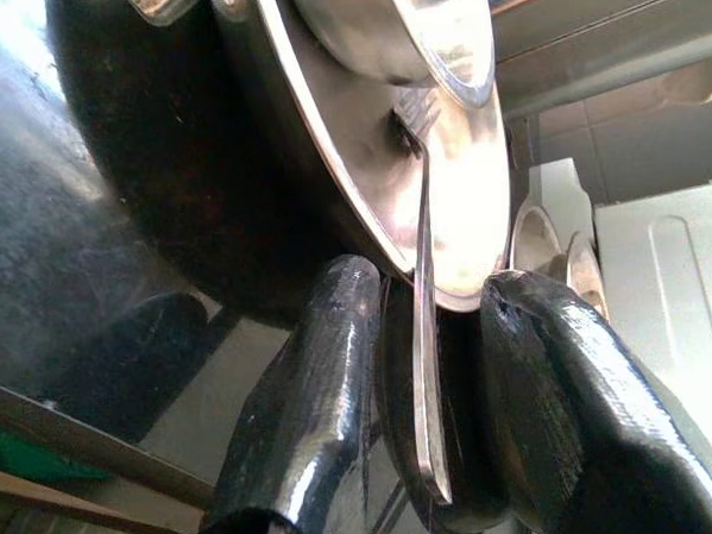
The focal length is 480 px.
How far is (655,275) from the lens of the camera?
1.467ft

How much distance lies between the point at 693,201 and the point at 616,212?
7.1 cm

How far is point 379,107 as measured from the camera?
0.606ft

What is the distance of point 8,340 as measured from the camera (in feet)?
0.252

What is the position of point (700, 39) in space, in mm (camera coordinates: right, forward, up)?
(206, 276, 136)

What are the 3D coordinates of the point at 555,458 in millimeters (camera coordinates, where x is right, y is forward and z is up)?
(27, 65, -26)

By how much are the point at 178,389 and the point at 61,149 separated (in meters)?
0.053

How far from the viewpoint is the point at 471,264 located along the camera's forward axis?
0.668 feet

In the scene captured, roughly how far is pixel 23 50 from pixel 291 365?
7.9cm

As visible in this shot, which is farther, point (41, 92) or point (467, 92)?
point (467, 92)

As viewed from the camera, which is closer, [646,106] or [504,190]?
[504,190]

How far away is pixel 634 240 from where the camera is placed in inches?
18.87

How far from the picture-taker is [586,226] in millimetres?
513

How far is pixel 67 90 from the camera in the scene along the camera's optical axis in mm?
93

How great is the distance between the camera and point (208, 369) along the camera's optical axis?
108 mm

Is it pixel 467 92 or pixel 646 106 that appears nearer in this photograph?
pixel 467 92

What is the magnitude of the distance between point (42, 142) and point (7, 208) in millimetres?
15

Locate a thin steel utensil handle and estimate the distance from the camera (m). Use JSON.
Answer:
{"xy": [423, 333], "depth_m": 0.132}
